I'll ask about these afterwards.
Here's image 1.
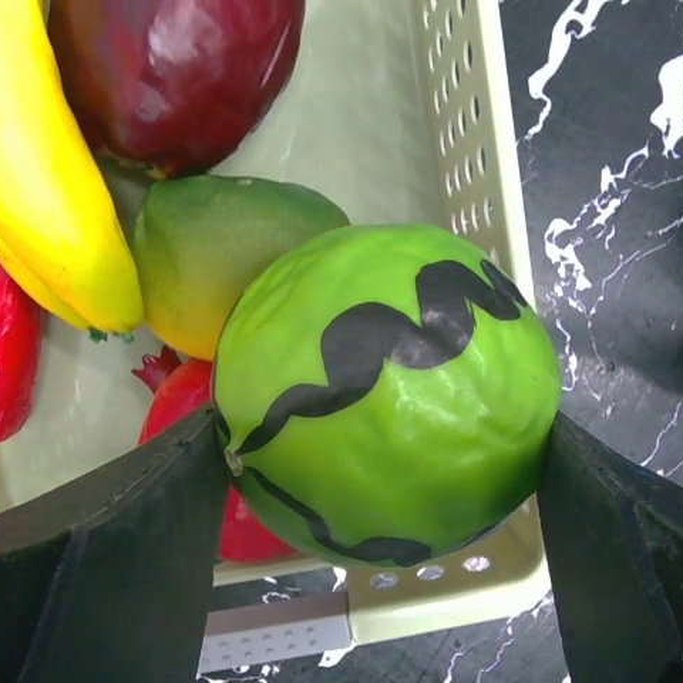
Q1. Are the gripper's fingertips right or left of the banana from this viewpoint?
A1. Right.

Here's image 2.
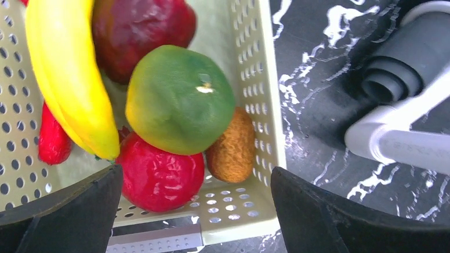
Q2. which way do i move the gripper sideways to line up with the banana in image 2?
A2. Left.

